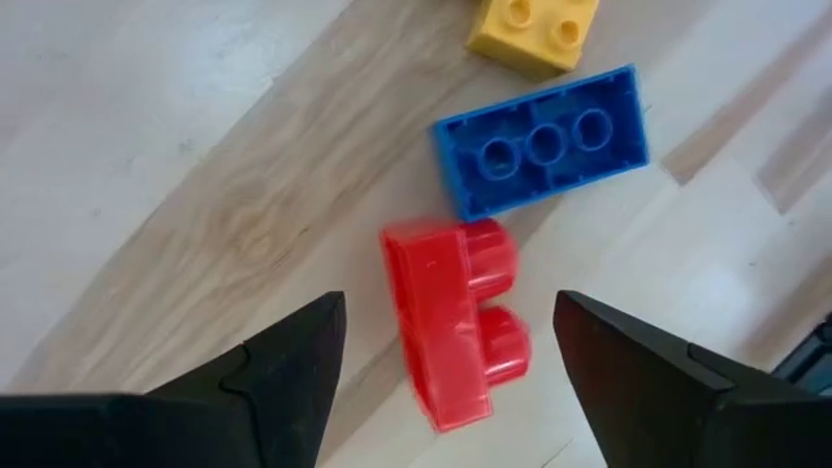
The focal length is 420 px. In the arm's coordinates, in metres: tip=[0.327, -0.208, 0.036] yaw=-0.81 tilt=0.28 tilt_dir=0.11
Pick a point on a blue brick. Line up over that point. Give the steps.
Blue brick: pixel (546, 137)
Going straight down, the gripper lands at: (444, 296)
Offset right in the image ≈ 0.035 m
Offset up in the image ≈ 0.048 m
Image right, in the arm's axes = (cos(yaw), sin(yaw)) = (cos(-0.81), sin(-0.81)) = (0.689, -0.724)
Image up, in the arm's axes = (-sin(yaw), cos(yaw)) = (0.724, 0.689)
Move = offset right × image right + offset up × image up = 0.035 × (0.689, -0.724) + 0.048 × (0.724, 0.689) = (0.059, 0.008) m
Target = tip + move = (0.327, -0.208) + (0.059, 0.008) = (0.386, -0.200) m
Distance to move = √(0.059² + 0.008²) = 0.060 m
Lined up to begin with (within 0.02 m)? 0.060 ≥ 0.02, so no
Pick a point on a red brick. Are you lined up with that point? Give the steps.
Red brick: pixel (458, 319)
Going straight down, the gripper lands at: (444, 296)
Offset right in the image ≈ 0.004 m
Offset up in the image ≈ -0.007 m
Image right, in the arm's axes = (cos(yaw), sin(yaw)) = (cos(-0.81), sin(-0.81)) = (0.689, -0.724)
Image up, in the arm's axes = (-sin(yaw), cos(yaw)) = (0.724, 0.689)
Move = offset right × image right + offset up × image up = 0.004 × (0.689, -0.724) + (-0.007) × (0.724, 0.689) = (-0.002, -0.008) m
Target = tip + move = (0.327, -0.208) + (-0.002, -0.008) = (0.325, -0.216) m
Distance to move = √((-0.002)² + (-0.008)²) = 0.008 m
Lined up (within 0.02 m)? 0.008 < 0.02, so yes
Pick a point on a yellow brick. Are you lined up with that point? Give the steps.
Yellow brick: pixel (533, 30)
Going straight down, the gripper lands at: (444, 296)
Offset right in the image ≈ 0.028 m
Offset up in the image ≈ 0.078 m
Image right, in the arm's axes = (cos(yaw), sin(yaw)) = (cos(-0.81), sin(-0.81)) = (0.689, -0.724)
Image up, in the arm's axes = (-sin(yaw), cos(yaw)) = (0.724, 0.689)
Move = offset right × image right + offset up × image up = 0.028 × (0.689, -0.724) + 0.078 × (0.724, 0.689) = (0.076, 0.033) m
Target = tip + move = (0.327, -0.208) + (0.076, 0.033) = (0.403, -0.175) m
Distance to move = √(0.076² + 0.033²) = 0.083 m
Lined up (within 0.02 m)? 0.083 ≥ 0.02, so no
